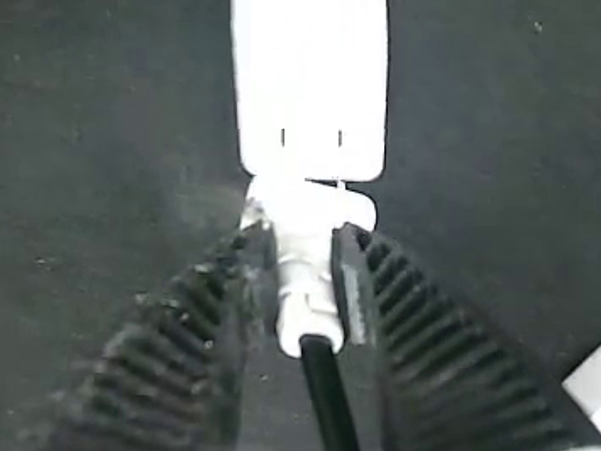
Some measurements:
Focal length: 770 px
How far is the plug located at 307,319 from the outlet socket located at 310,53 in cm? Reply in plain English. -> About 5.0 cm, straight-line.
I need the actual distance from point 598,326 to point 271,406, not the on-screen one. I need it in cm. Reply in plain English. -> It's about 9.4 cm.
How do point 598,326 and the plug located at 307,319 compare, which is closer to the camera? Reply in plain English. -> That's the plug located at 307,319.
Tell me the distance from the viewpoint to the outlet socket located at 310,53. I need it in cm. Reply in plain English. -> 14.2 cm, roughly.
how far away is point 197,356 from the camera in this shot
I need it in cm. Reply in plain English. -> Its depth is about 10.2 cm.
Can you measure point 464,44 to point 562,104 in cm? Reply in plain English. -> Around 2.8 cm, point to point.
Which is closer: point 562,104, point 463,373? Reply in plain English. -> It's point 463,373.
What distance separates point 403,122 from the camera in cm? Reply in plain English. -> Roughly 17.8 cm.
